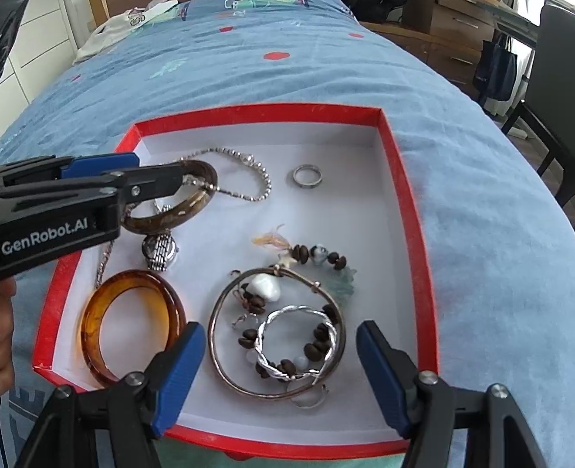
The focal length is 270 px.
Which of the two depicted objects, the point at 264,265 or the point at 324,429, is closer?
the point at 324,429

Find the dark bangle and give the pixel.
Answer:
[193,205]

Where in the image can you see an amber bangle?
(132,279)

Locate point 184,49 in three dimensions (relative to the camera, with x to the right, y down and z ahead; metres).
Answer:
(-0.227, -0.423, 0.468)

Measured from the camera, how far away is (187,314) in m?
0.135

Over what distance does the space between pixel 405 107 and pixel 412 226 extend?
0.187 metres

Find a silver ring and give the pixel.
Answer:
(307, 176)

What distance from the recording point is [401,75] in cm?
31.0

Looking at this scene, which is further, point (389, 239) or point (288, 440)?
point (389, 239)

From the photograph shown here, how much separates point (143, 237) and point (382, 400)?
17.0 cm

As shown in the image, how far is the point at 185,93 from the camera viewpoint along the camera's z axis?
29.5cm

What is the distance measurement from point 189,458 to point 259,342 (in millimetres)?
72

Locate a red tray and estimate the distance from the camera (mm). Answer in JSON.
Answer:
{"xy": [258, 111], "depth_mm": 185}

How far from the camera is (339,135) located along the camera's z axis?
0.631 ft

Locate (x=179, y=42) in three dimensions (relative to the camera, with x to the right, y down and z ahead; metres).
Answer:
(-0.276, -0.512, 0.532)

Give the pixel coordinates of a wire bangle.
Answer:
(215,322)

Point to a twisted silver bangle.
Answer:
(298, 309)

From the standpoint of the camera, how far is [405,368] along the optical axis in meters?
0.075

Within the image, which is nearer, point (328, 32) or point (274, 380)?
point (274, 380)

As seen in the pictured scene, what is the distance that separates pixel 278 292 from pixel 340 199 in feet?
0.247

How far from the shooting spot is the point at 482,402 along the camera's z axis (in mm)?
57

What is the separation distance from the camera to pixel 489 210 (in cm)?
16.0

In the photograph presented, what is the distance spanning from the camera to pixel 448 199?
0.165 m
